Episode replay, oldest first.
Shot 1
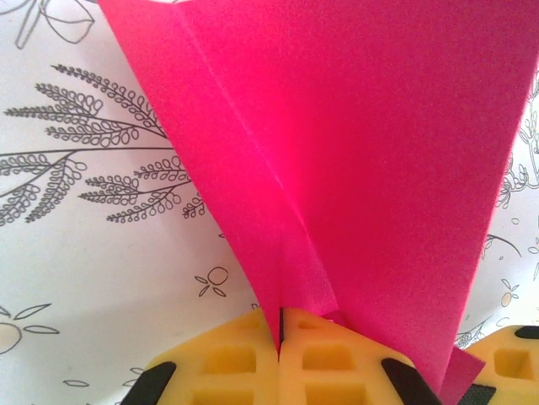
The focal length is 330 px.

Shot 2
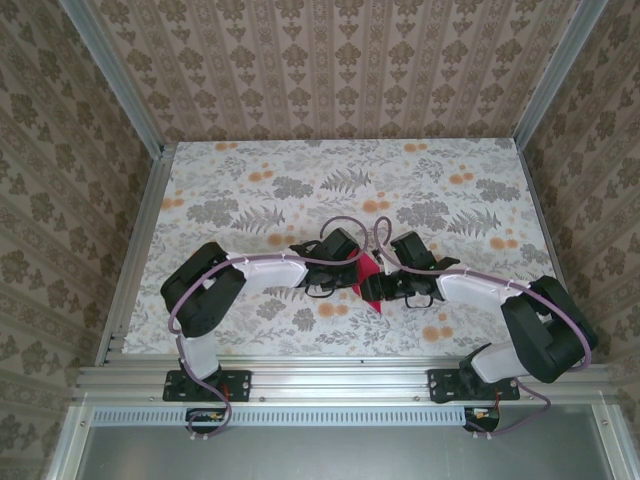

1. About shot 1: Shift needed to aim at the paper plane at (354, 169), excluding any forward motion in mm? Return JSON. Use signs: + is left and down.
{"left_mm": -19, "down_mm": -44}
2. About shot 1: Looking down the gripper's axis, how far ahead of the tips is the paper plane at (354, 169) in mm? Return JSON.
{"result_mm": 8}
